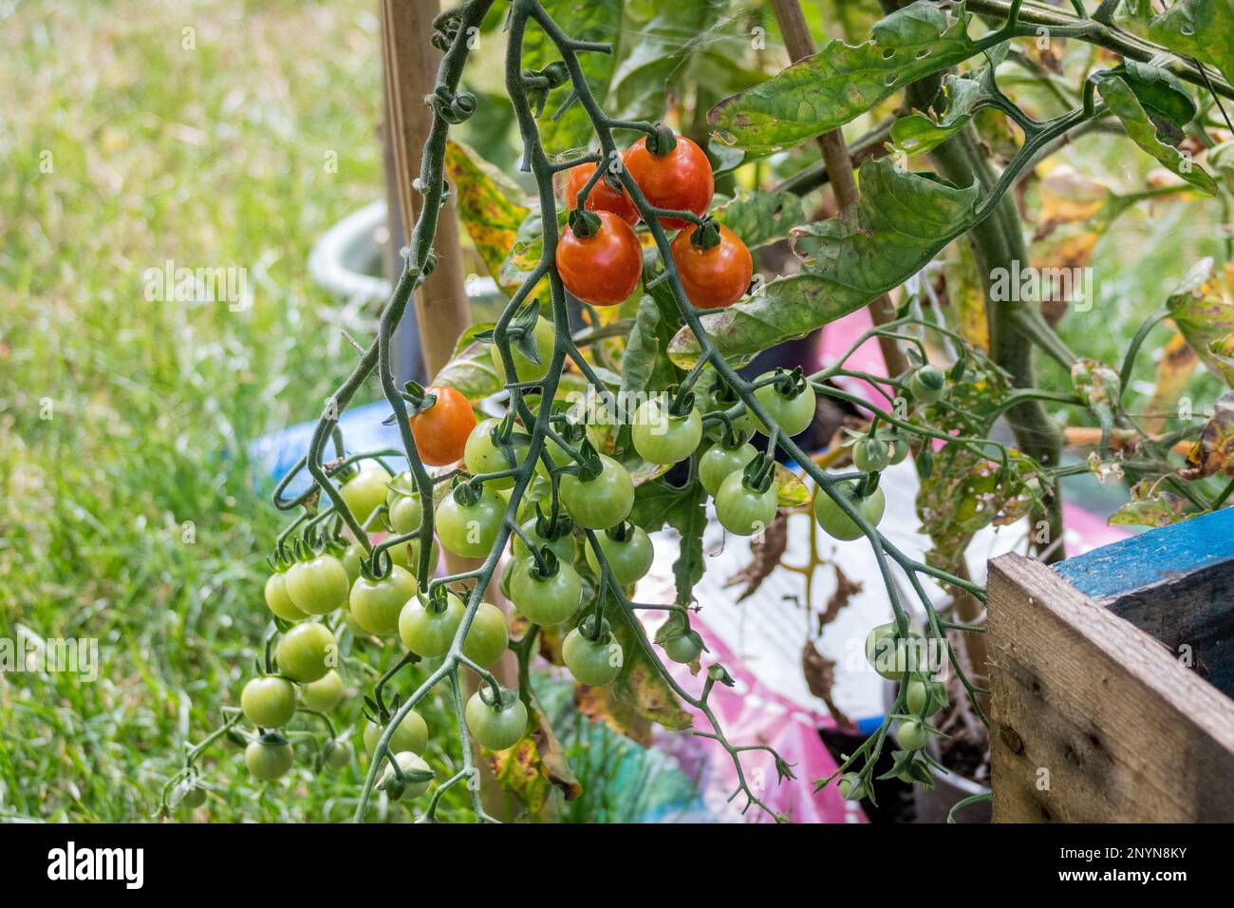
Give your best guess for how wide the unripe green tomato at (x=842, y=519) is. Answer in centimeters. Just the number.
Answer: 2.5
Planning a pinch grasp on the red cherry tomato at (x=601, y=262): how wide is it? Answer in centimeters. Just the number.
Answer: 2.8
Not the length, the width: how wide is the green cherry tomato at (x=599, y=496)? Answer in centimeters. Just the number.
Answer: 2.3
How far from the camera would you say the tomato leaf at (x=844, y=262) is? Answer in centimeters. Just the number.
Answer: 59.7
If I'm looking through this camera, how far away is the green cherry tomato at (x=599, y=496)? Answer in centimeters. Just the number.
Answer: 56.1
